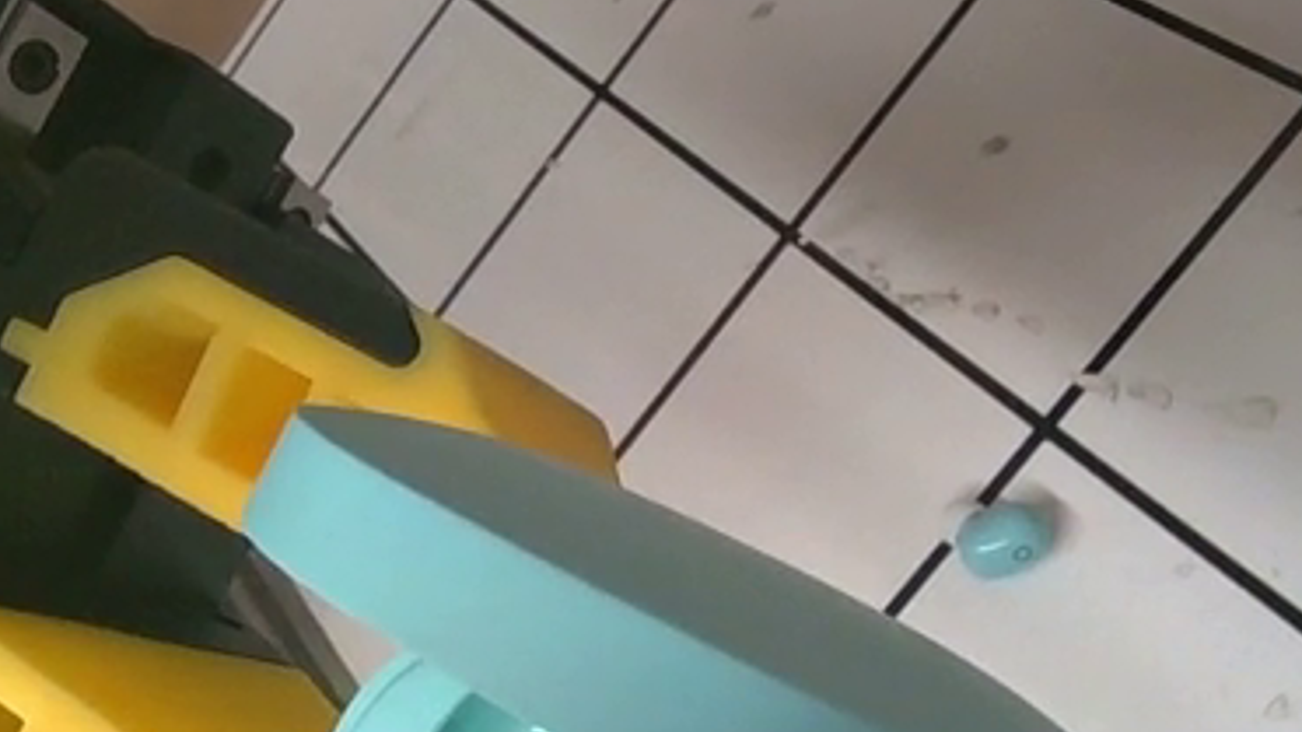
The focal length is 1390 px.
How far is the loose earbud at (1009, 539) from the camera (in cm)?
32.6
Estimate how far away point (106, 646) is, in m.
0.14
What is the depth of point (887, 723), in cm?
6.7
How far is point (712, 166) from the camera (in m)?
0.43
